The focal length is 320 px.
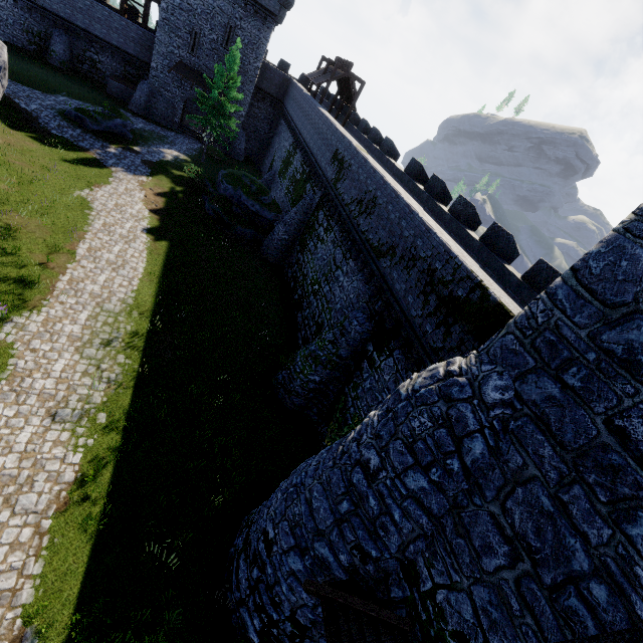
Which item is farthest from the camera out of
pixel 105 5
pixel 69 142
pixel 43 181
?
pixel 105 5

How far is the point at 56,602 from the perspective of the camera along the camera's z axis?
7820 mm

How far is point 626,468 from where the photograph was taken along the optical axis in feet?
12.2

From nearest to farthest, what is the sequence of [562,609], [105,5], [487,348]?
[562,609] → [487,348] → [105,5]

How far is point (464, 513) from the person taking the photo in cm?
526

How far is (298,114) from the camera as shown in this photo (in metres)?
30.7

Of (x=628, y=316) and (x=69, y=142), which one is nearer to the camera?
(x=628, y=316)

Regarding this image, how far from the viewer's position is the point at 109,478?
10.1 m

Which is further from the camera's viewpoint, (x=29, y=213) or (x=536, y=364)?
(x=29, y=213)

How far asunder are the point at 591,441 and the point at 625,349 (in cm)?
123

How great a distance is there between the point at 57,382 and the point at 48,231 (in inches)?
360

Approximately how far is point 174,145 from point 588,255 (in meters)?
37.8

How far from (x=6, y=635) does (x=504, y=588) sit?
10402mm

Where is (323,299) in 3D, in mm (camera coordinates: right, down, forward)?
(86, -1238, 18422)

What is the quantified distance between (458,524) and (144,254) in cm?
1965

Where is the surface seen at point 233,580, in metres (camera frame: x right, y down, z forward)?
(-2.58, 7.60, 9.45)

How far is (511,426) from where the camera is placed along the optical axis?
4.93 m

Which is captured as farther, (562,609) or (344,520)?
(344,520)

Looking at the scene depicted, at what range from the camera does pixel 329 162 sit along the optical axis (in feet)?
69.3

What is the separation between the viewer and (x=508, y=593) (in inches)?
176

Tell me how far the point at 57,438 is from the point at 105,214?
14.5 m

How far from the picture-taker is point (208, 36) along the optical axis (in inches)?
1268

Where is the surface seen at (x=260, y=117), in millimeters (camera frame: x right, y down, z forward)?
(-7604, -25577, 40219)
